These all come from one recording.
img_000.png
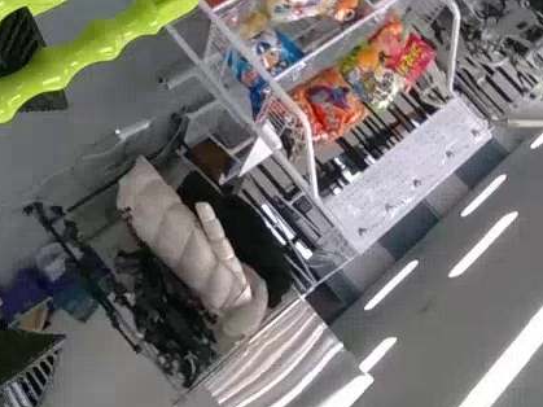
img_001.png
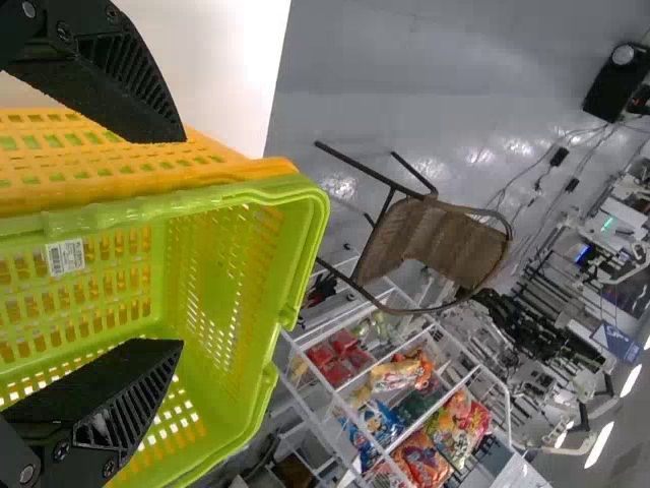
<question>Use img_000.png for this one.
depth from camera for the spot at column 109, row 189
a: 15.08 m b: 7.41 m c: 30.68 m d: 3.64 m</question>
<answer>d</answer>
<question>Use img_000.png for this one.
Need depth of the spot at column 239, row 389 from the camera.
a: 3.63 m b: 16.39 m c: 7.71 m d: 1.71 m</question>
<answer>a</answer>
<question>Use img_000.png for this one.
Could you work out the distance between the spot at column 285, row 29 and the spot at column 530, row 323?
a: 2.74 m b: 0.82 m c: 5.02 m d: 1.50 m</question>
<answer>a</answer>
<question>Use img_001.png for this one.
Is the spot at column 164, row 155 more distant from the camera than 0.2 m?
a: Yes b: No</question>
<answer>a</answer>
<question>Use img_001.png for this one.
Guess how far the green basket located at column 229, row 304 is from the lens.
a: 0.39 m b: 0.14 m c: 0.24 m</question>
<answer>a</answer>
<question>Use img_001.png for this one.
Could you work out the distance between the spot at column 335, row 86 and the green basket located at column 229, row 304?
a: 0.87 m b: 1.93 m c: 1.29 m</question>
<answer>c</answer>
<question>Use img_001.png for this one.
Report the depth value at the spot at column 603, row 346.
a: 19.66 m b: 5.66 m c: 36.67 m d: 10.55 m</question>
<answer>b</answer>
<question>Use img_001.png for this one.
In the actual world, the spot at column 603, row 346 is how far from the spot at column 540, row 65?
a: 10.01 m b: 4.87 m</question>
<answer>b</answer>
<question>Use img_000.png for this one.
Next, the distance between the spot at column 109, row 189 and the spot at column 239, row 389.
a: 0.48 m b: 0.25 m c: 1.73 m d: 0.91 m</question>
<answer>c</answer>
